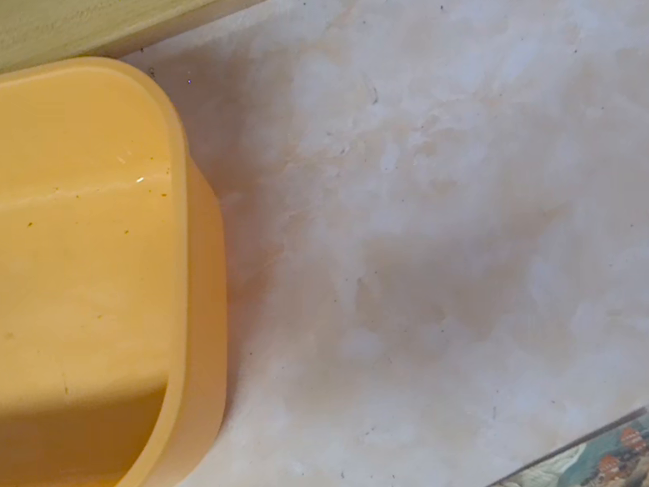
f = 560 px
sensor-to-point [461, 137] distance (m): 0.258
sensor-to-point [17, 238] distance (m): 0.290
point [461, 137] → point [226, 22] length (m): 0.138
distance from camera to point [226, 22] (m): 0.311
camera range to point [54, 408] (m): 0.254
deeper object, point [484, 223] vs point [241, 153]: point [241, 153]
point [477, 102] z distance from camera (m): 0.262
